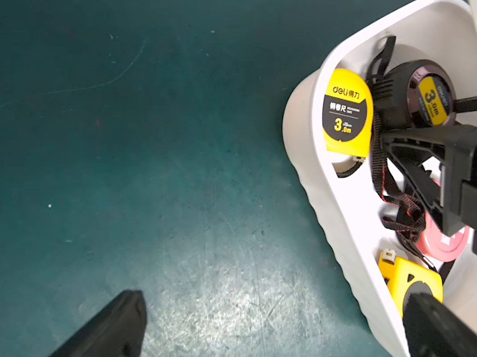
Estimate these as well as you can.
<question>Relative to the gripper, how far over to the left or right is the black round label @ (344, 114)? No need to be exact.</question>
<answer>0.05 m to the right or so.</answer>
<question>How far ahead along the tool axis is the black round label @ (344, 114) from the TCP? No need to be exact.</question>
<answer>Approx. 0.12 m.</answer>
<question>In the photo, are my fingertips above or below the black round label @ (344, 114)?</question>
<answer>In the photo, the fingertips are below the black round label @ (344, 114).</answer>
